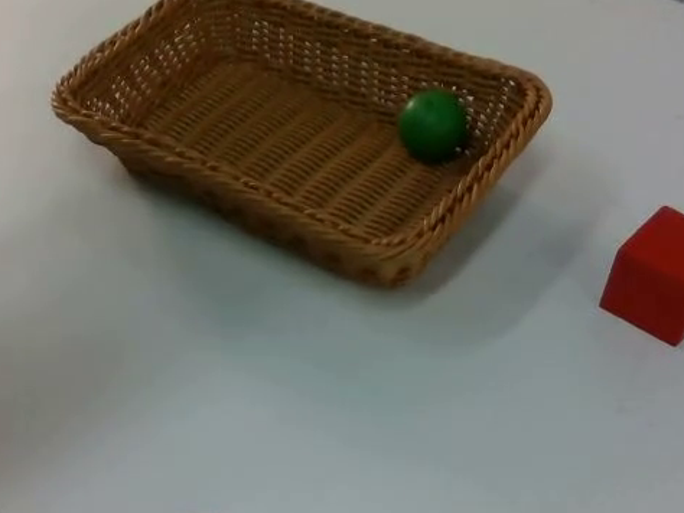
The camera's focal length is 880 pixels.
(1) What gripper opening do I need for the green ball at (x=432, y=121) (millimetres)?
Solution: 44 millimetres
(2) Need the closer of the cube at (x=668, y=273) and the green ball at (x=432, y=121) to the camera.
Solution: The cube
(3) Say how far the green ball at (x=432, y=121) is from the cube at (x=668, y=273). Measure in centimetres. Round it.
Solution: 18 centimetres
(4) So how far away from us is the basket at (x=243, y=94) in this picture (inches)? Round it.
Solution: 26 inches
